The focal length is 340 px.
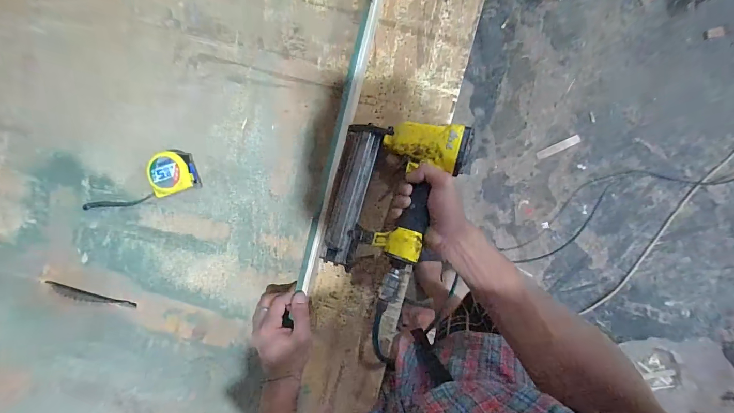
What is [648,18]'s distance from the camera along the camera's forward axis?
4.202ft

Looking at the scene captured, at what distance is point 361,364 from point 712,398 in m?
1.560

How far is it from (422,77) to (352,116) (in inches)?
4.81

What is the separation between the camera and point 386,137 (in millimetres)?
479

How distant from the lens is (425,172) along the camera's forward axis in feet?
1.436

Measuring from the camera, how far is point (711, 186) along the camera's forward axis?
1.239 metres

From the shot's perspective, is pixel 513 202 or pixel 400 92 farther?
pixel 513 202

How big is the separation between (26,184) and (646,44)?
190.1cm

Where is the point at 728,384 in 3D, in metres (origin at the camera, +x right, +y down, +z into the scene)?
(1.334, 0.656, 1.241)

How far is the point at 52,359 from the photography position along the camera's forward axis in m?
0.607

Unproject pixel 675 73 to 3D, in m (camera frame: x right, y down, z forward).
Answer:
(1.216, -0.524, 1.322)

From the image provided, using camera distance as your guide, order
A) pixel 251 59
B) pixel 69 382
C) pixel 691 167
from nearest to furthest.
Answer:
pixel 251 59
pixel 69 382
pixel 691 167

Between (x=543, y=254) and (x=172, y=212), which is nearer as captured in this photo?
(x=172, y=212)

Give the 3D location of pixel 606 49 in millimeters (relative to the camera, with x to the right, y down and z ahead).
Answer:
(919, -603, 1291)

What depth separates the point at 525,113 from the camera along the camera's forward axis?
128.9 cm

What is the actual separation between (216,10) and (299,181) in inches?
11.96

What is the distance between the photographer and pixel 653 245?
1261 millimetres

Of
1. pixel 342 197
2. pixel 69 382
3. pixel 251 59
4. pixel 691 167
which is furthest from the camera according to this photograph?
pixel 691 167

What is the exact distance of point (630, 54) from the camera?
4.290 ft

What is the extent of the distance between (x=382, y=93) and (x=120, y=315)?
580mm

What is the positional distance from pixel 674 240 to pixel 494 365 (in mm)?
1255

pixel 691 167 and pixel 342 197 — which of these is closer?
pixel 342 197

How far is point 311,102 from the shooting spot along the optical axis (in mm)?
533
